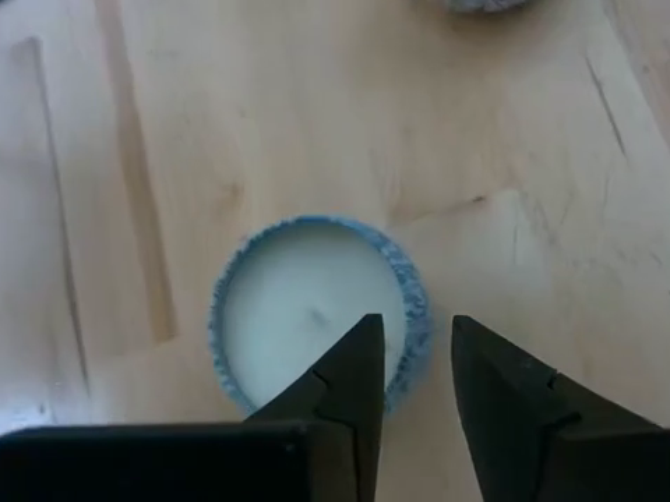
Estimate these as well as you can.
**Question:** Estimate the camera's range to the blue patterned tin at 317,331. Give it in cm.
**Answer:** Close to 12.0 centimetres.

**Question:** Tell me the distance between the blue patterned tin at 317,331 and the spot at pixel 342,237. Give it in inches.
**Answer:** Best guess: 1.0 inches.

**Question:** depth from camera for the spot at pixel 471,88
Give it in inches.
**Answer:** Its depth is about 6.0 inches.

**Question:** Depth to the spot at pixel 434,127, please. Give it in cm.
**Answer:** Close to 15.3 centimetres.

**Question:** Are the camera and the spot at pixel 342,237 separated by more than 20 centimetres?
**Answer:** no

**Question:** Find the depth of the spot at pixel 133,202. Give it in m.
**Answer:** 0.190 metres.

